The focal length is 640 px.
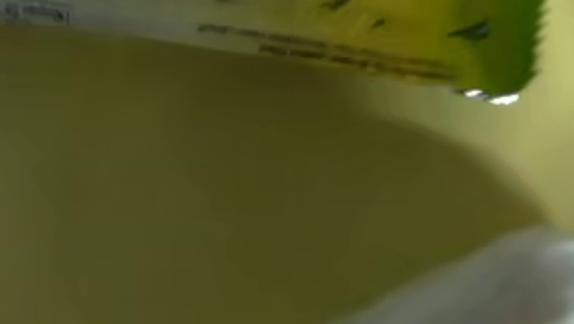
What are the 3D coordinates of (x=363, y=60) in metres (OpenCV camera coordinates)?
(0.014, -0.018, 0.116)

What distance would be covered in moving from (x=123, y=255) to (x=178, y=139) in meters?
0.025

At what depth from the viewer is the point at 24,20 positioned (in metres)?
0.116

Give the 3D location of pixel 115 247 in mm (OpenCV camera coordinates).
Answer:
(-33, 17, 126)

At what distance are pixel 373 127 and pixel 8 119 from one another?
0.069 metres

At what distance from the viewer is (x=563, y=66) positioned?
4.83 inches

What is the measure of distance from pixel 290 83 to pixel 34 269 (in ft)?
0.202

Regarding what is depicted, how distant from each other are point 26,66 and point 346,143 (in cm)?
6.2

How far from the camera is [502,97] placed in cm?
11.7

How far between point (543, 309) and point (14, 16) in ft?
0.339

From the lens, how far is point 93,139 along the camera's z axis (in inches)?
4.93

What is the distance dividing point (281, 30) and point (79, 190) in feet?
0.161

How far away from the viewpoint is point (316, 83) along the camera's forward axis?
0.124m

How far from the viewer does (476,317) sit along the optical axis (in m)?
0.106

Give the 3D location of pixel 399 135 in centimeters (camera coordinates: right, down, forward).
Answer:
(2.2, -0.5, 12.5)

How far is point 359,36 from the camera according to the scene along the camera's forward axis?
115mm

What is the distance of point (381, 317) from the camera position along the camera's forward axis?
0.109 metres

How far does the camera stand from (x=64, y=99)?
12.5 cm
